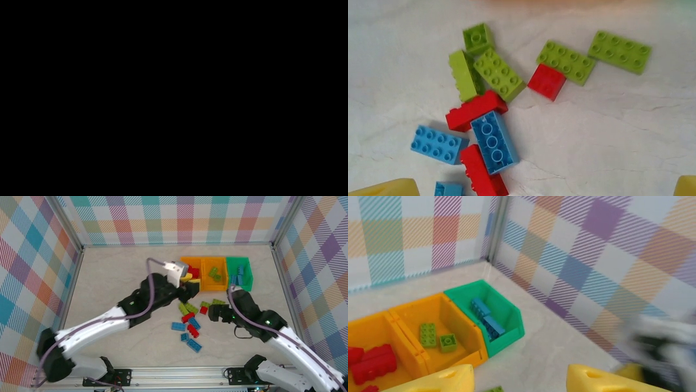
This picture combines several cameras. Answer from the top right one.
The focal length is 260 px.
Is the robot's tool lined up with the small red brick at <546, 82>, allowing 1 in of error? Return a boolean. False
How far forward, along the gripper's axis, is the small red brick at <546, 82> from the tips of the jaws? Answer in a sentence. The approach depth from the fingertips to the small red brick at <546, 82> is about 19.6 cm.
